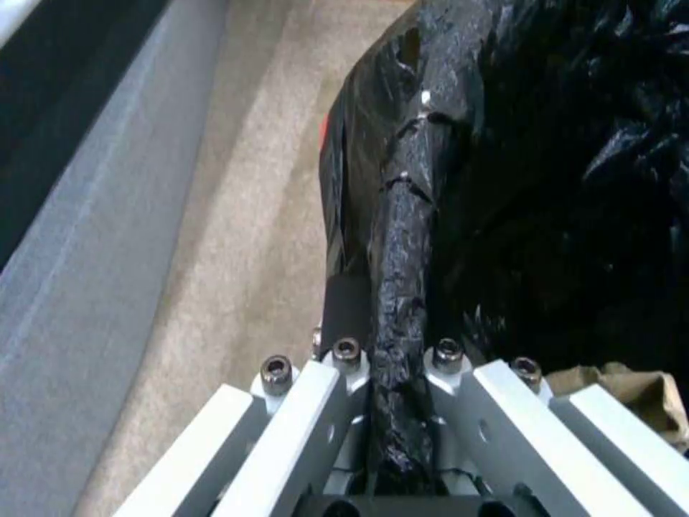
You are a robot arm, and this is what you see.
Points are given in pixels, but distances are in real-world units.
Work out how far the spot at 8,156 is from the spot at 236,301. Answer: Approximately 26.8 centimeters.
What's the camera's distance to the spot at 21,140? Answer: Approximately 31.5 centimeters.
Say the depth of the spot at 8,156. Answer: Approximately 30.6 centimeters.
Give me the depth of the spot at 163,261. Answer: Approximately 51.5 centimeters.
what depth is the spot at 153,136 at Answer: Approximately 48.2 centimeters.
